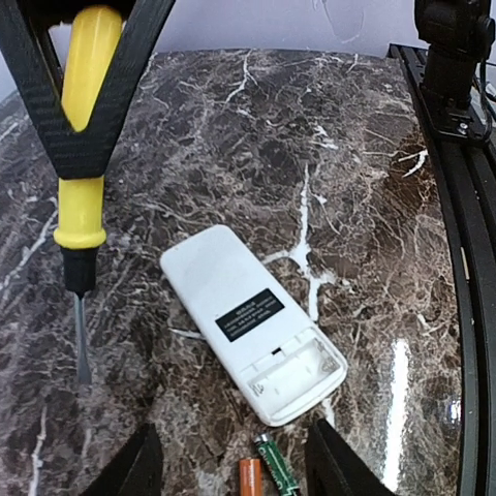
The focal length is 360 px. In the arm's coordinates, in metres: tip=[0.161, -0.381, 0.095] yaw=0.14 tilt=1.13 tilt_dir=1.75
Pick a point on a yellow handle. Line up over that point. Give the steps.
Yellow handle: pixel (97, 25)
Spot straight below the gripper: (248, 464)
Error right in the picture ≈ -0.030 m
Error up in the picture ≈ 0.086 m
Picture right, in the arm's axes = (cos(yaw), sin(yaw)) = (cos(0.14), sin(0.14)) = (0.990, 0.140)
Picture up, in the arm's axes = (-sin(yaw), cos(yaw)) = (-0.140, 0.990)
Move = error right * picture right + error up * picture up = -0.030 * (0.990, 0.140) + 0.086 * (-0.140, 0.990) = (-0.042, 0.081) m
Goal = tip + move = (0.161, -0.381) + (-0.042, 0.081) = (0.119, -0.300) m
Length of the move = sqrt((-0.042)^2 + 0.081^2) = 0.091 m
Lined up to begin with (within 0.02 m)? 0.091 >= 0.02, so no
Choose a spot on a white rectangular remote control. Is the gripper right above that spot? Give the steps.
White rectangular remote control: pixel (274, 351)
Spot straight below the gripper: (248, 464)
Error right in the picture ≈ 0.016 m
Error up in the picture ≈ 0.057 m
Picture right, in the arm's axes = (cos(yaw), sin(yaw)) = (cos(0.14), sin(0.14)) = (0.990, 0.140)
Picture up, in the arm's axes = (-sin(yaw), cos(yaw)) = (-0.140, 0.990)
Move = error right * picture right + error up * picture up = 0.016 * (0.990, 0.140) + 0.057 * (-0.140, 0.990) = (0.008, 0.059) m
Goal = tip + move = (0.161, -0.381) + (0.008, 0.059) = (0.169, -0.322) m
Length of the move = sqrt(0.008^2 + 0.059^2) = 0.060 m
Lined up (within 0.02 m)? 0.060 >= 0.02, so no
